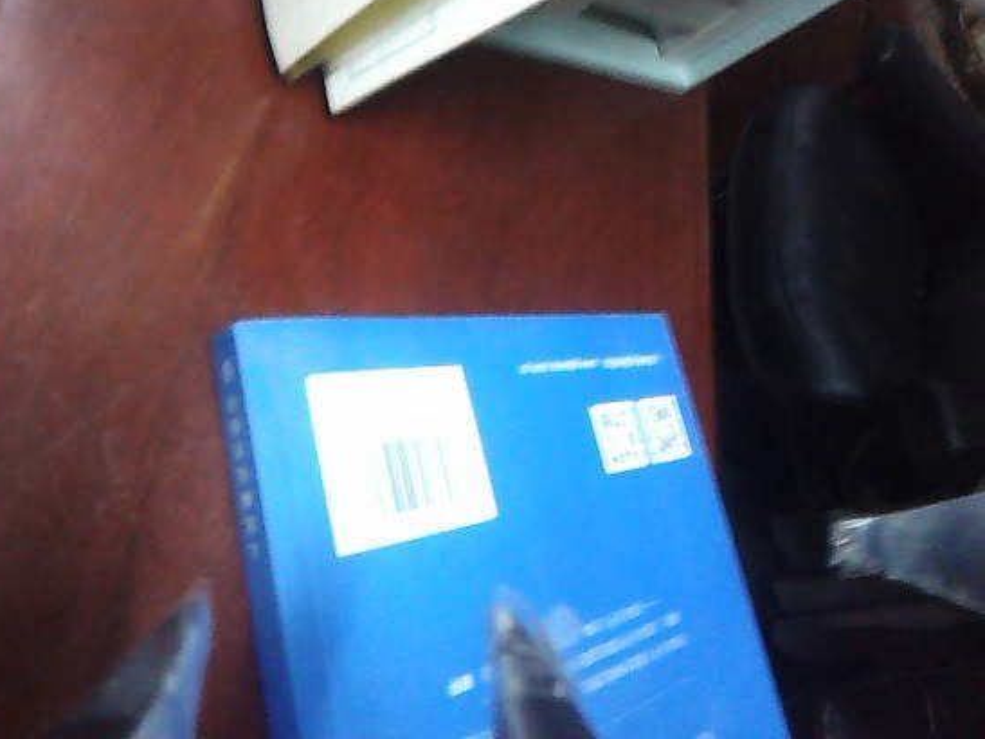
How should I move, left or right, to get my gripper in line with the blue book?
Right
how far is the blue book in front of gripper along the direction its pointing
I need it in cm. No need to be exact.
9 centimetres
